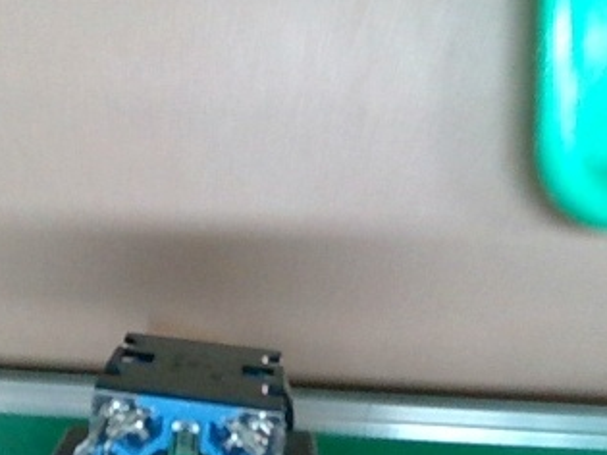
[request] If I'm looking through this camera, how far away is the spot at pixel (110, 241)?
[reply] Approx. 0.273 m
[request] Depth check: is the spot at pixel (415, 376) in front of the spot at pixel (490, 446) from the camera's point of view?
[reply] Nope
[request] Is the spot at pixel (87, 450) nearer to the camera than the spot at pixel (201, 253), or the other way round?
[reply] The spot at pixel (87, 450)
